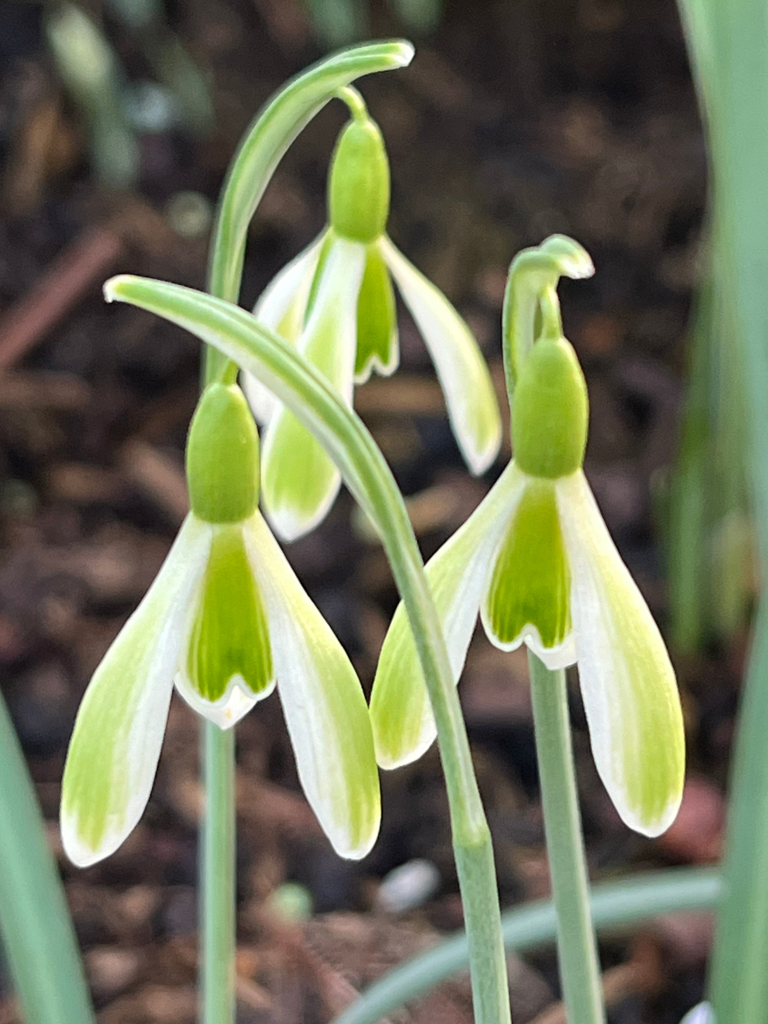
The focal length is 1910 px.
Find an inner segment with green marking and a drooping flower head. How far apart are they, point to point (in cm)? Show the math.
Inner segment with green marking: at (229, 623), depth: about 13.2 cm
Drooping flower head: at (551, 600), depth: about 13.1 cm
Difference across the image: about 2.2 cm
Depth difference = 13.2 - 13.1 = 0.1 cm
Straight-line distance = sqrt(difference across the image^2 + depth difference^2) = sqrt(2.2^2 + 0.1^2) = 2.2 cm
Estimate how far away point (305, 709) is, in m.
0.128
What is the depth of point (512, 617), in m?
0.132
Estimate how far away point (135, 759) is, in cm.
12.9
